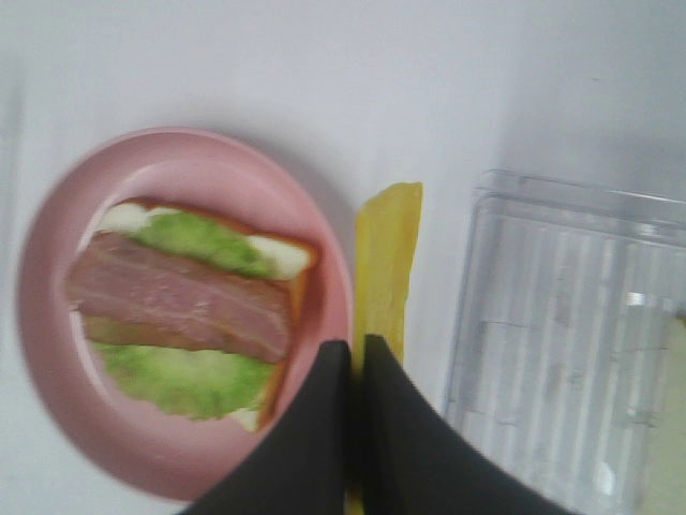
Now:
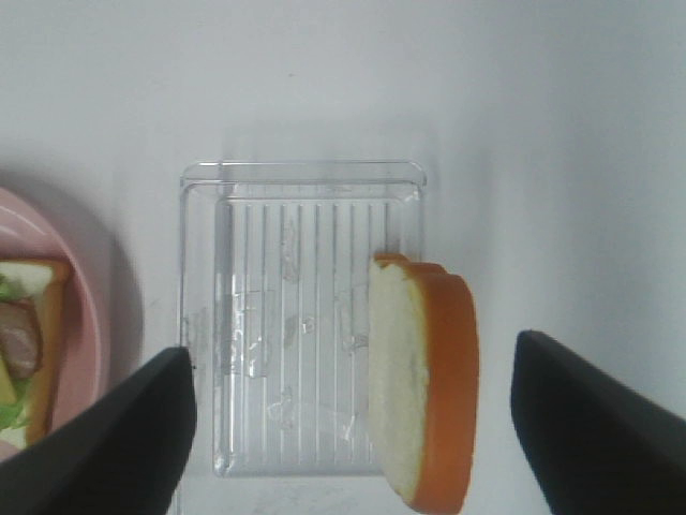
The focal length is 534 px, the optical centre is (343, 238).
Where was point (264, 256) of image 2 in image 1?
[531, 288]
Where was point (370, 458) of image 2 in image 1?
out of view
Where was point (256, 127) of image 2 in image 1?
[555, 136]
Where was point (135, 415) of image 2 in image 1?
on the gripper
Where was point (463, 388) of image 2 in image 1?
out of view
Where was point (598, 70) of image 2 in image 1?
out of view
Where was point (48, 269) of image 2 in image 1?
[305, 254]
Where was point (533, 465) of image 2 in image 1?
on the gripper
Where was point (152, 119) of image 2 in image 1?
[434, 109]
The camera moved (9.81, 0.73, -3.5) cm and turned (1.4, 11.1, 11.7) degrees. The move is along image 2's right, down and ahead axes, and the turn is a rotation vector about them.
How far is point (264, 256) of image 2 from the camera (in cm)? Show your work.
Same point in image 1: (531, 288)
Lens distortion: small
Without the rotation = (531, 288) rotated by (-1.4, -11.1, -11.7) degrees = (429, 271)
Disparity in x = 429 - 264 = 165 px
Pixels from centre = 429 - 343 = 86 px
Depth = (focal length * move right - pixels from centre * move ahead) / disparity = (534 * 9.81 - 86 * (-3.5)) / 165 = (5238.54 - (-301)) / 165 = 5539.54 / 165 = 33.6 cm
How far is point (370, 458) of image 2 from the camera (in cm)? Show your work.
Same point in image 1: out of view, so can't triangulate
Estimated depth ~ 33.7 cm
